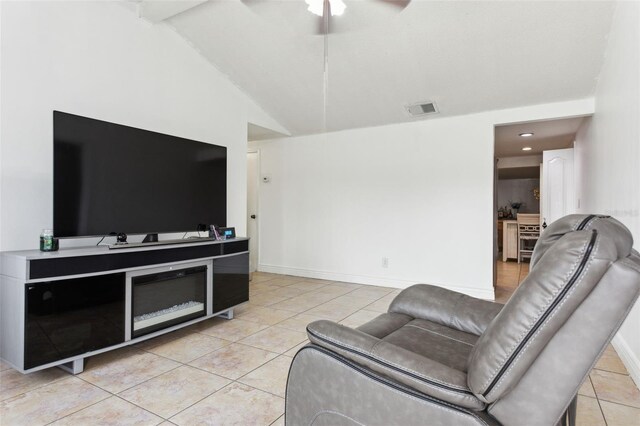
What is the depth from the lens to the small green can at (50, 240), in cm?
216.6
